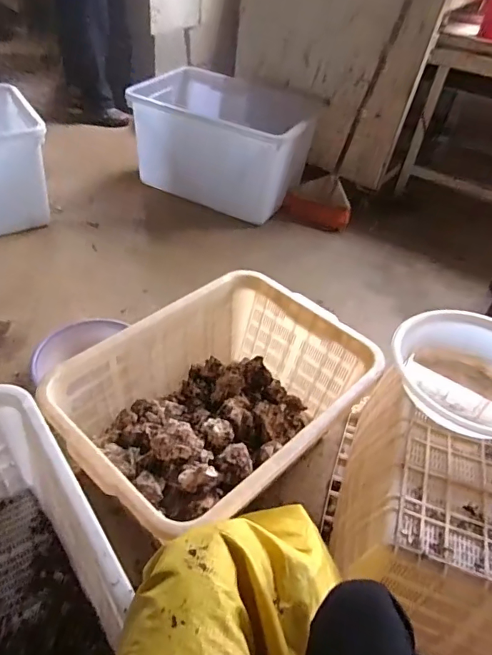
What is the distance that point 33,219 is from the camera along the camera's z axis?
1.66m

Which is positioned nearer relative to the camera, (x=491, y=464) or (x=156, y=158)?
(x=491, y=464)

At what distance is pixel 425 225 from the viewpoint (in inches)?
84.59

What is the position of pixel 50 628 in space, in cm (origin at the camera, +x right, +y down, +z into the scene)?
(-35.6, 54.9, 76.2)

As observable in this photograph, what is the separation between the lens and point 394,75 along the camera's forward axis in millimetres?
1705

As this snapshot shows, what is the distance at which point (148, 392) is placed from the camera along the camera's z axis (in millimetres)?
1123

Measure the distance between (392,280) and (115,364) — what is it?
3.589 feet

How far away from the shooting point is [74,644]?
0.74 metres

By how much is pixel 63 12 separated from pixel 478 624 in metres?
2.71

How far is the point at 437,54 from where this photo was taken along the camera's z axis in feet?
6.06

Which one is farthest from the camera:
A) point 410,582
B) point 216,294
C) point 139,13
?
point 139,13

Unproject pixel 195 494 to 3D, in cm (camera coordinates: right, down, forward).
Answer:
(-10.1, 33.3, 87.9)

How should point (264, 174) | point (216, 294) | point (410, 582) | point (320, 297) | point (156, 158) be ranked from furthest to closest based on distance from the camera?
point (156, 158), point (264, 174), point (320, 297), point (216, 294), point (410, 582)

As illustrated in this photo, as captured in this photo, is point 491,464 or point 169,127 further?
point 169,127

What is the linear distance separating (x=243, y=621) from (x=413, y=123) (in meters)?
1.97

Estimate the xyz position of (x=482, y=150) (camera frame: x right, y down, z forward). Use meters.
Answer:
(0.987, -0.735, 2.143)

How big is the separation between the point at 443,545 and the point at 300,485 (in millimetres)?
419

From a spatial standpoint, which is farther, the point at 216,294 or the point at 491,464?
the point at 216,294

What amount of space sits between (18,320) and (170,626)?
1.11 metres

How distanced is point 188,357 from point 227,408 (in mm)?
210

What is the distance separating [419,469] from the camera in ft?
2.68

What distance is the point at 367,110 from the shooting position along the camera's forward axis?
175.3cm

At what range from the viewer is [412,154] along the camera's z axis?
6.681ft
